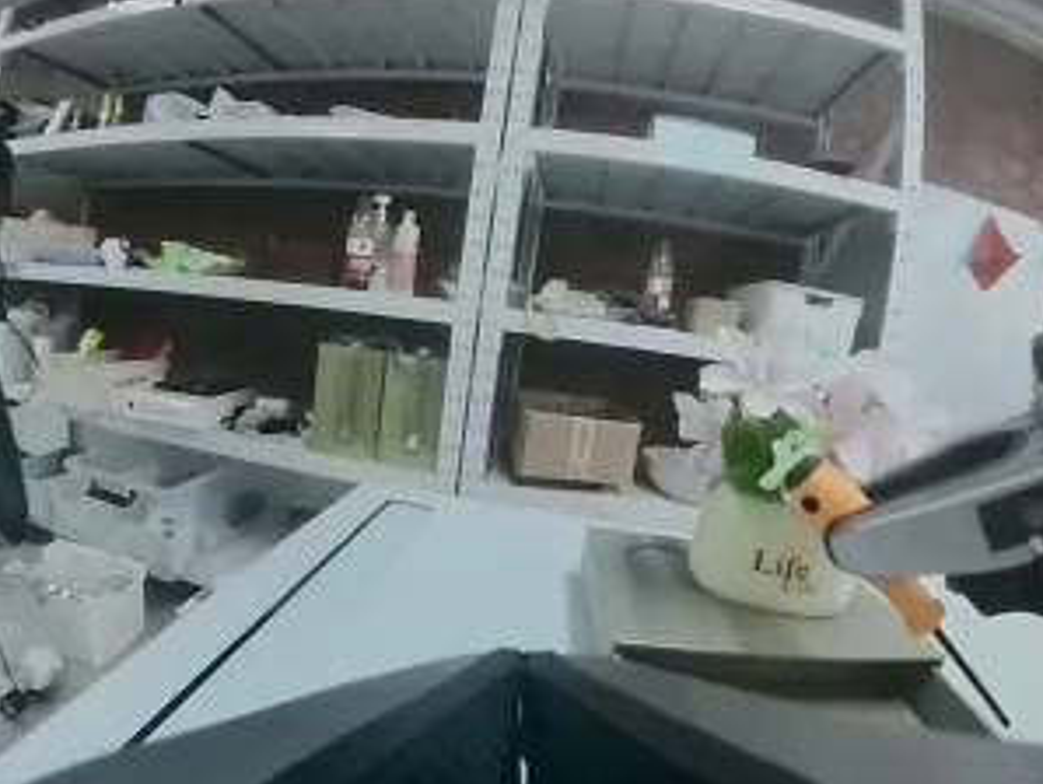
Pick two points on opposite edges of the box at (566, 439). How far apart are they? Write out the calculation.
Real span ≈ 29.2 cm
Edges: (517, 432), (635, 449)
Span in pixels = √((635 − 517)² + (449 − 432)²) = 119 px
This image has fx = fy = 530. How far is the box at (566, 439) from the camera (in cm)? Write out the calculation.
Distance from the camera = focal length × real span ÷ span in pixels = 530 × 29.2 ÷ 119 = 130.1 cm
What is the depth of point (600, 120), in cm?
167.7
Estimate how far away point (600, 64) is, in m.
1.50
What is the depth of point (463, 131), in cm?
114.0
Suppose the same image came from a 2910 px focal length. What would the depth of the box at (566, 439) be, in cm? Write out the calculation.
Distance from the camera = focal length × real span ÷ span in pixels = 2910 × 29.2 ÷ 119 = 714.1 cm
